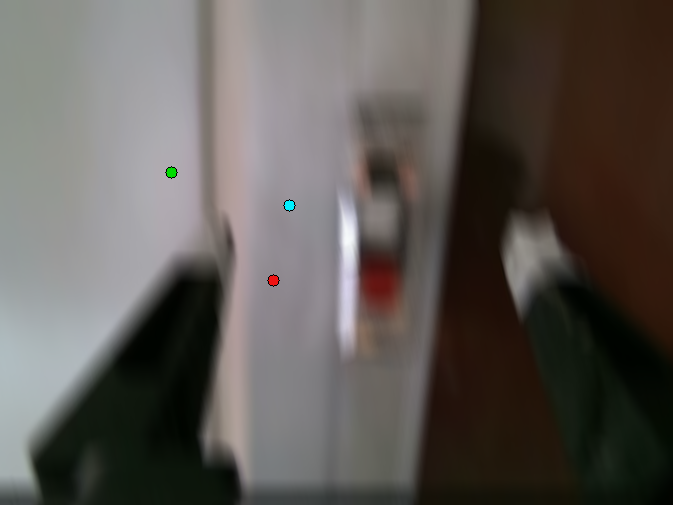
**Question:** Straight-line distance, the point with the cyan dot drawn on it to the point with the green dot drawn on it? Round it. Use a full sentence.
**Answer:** From the point with the cyan dot drawn on it to the point with the green dot drawn on it it is 0.12 meters.

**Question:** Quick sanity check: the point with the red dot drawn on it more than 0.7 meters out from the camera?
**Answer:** no

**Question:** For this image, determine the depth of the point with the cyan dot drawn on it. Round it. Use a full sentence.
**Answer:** Measured from the camera, the point with the cyan dot drawn on it is 0.35 meters away.

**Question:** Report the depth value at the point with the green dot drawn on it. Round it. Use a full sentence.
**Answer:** The photo places the point with the green dot drawn on it at a depth of 0.39 meters.

